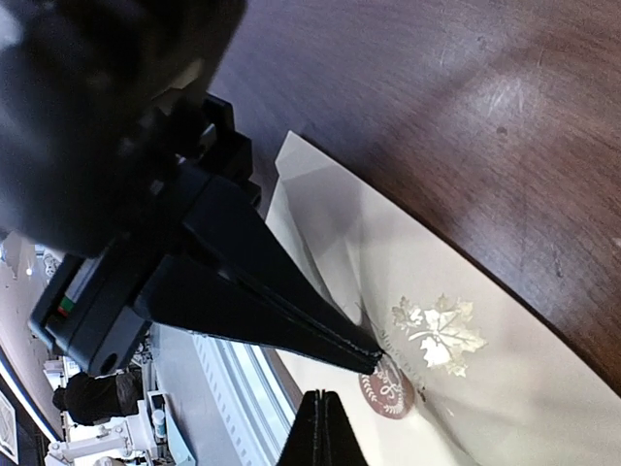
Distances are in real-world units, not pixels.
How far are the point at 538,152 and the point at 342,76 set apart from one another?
0.090 metres

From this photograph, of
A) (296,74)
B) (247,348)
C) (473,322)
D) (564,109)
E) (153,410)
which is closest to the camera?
(564,109)

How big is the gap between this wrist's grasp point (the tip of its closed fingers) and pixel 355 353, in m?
0.022

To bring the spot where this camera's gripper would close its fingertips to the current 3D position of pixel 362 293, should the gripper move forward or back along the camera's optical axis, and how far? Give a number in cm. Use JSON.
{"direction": "forward", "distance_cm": 3.1}

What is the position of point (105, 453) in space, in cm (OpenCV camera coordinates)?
(-58.8, 62.3, 64.2)

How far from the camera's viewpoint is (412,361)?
0.103 meters

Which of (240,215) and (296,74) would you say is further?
(296,74)

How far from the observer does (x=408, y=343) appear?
0.344ft

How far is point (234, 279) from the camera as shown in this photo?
9.9 cm

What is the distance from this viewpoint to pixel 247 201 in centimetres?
9.7

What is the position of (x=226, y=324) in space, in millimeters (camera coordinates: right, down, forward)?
(-25, 26, 88)

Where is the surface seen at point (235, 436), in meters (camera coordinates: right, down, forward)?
(-0.069, 0.177, 0.241)

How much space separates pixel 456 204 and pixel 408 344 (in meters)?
0.049

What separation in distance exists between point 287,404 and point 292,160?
13.5 centimetres

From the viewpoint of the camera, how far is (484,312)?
0.083m

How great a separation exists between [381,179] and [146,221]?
0.262ft

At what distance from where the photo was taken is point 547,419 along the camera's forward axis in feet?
0.208

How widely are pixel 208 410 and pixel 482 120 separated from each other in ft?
1.147

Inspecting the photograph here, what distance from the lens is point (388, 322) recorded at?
0.369 feet

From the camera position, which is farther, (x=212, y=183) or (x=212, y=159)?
(x=212, y=159)

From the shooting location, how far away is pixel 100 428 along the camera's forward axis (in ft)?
2.225

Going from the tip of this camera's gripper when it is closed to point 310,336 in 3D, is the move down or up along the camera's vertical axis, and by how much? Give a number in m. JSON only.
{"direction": "up", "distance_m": 0.022}

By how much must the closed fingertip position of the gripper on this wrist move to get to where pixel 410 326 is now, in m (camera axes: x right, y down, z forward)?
(0.030, -0.022, 0.012)

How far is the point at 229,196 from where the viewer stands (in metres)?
0.095

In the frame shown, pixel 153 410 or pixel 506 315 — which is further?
pixel 153 410

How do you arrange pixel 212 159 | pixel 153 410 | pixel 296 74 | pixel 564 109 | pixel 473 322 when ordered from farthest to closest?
pixel 153 410
pixel 296 74
pixel 212 159
pixel 473 322
pixel 564 109

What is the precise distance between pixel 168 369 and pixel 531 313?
1.822 ft
